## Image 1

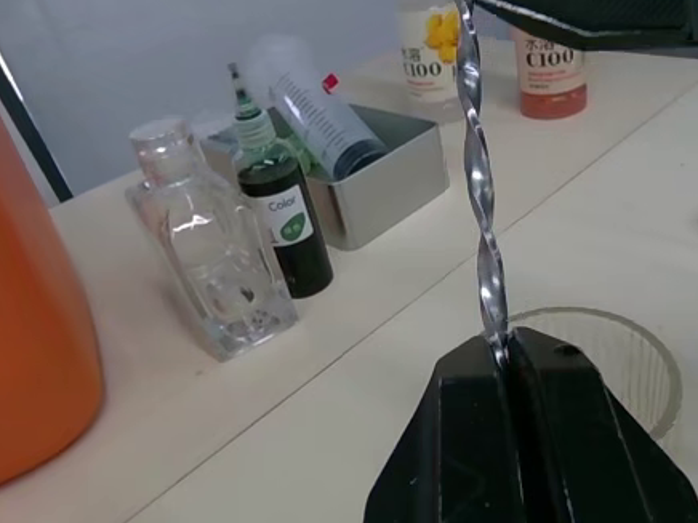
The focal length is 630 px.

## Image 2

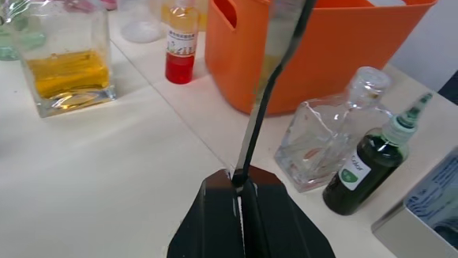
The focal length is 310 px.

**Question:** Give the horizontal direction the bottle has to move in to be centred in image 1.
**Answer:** right

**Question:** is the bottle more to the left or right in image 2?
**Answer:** right

